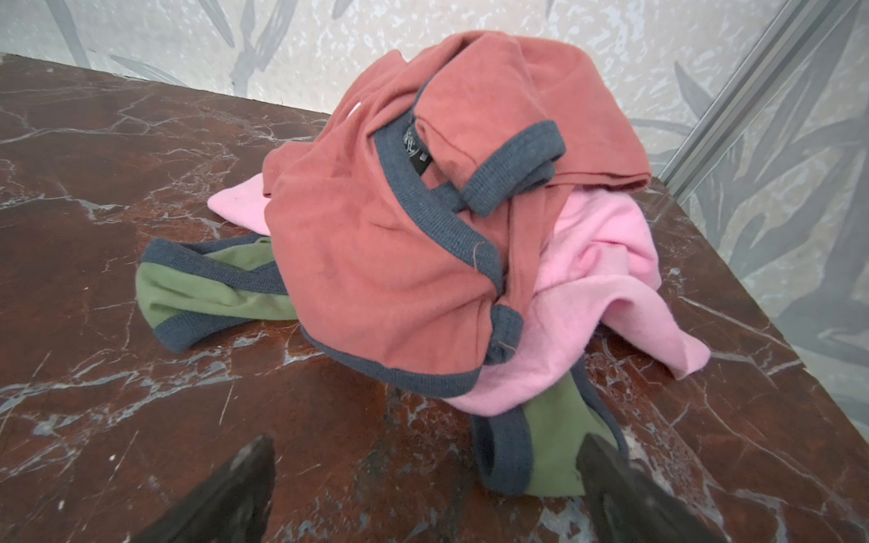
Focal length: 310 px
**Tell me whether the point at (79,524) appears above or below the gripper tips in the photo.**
below

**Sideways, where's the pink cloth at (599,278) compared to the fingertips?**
right 89 millimetres

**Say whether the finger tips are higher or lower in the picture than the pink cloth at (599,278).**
lower

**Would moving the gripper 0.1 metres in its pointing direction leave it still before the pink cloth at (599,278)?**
no

